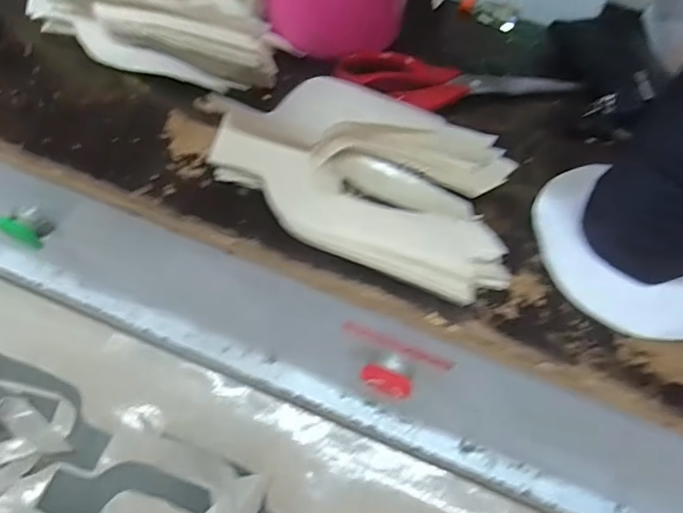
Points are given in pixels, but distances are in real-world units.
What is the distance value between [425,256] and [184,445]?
0.392 metres

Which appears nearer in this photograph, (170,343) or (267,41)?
(267,41)

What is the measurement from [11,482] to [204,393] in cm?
20.5

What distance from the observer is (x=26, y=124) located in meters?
0.350

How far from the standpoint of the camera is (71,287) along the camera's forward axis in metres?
0.525

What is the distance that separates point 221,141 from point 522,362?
0.231 m

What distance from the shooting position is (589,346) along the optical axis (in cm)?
28.0

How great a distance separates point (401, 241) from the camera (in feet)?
0.945

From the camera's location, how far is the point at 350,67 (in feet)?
1.224

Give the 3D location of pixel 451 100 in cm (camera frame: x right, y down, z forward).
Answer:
(8.6, -12.2, 38.5)

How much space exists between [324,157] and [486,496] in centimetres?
41.5

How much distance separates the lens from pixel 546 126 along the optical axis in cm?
38.6

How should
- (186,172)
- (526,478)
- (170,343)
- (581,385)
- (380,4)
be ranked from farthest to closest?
(170,343) > (526,478) > (380,4) > (186,172) > (581,385)

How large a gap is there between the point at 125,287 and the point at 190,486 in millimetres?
215

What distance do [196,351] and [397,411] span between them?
208mm

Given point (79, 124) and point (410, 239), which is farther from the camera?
point (79, 124)

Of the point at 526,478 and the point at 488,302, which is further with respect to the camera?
the point at 526,478

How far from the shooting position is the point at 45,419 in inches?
21.64

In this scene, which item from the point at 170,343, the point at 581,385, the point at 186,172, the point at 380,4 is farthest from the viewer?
the point at 170,343

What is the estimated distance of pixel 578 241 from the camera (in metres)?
0.311

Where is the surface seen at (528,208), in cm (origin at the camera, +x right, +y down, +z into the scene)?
(12.7, -3.3, 33.3)

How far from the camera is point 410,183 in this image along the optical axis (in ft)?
1.101

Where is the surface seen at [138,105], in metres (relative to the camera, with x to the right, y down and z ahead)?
(-0.150, -0.112, 0.368)
